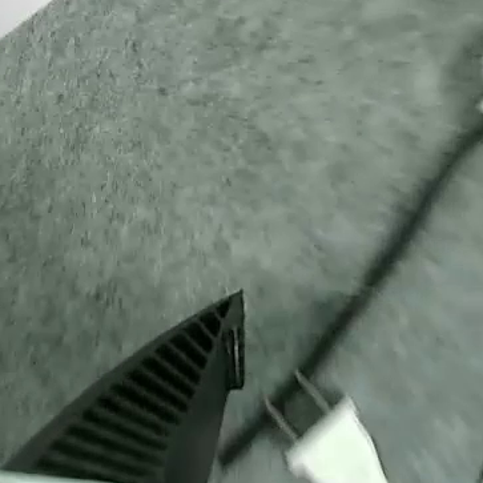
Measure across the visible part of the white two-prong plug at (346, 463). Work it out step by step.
Physical span ≈ 2.0 cm
Edges: (312, 482), (375, 448)
Apparent span = √((375 - 312)² + (482 - 448)²) = 72 px
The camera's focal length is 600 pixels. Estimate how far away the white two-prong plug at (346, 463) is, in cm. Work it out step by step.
Distance from the camera = focal length · physical span / apparent span = 600 · 2.0 / 72 = 16.7 cm
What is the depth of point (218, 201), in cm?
19.7
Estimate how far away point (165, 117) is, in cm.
20.9
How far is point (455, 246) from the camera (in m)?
0.170
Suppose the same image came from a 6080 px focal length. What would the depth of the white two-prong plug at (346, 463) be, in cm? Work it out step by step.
Distance from the camera = focal length · physical span / apparent span = 6080 · 2.0 / 72 = 168.9 cm
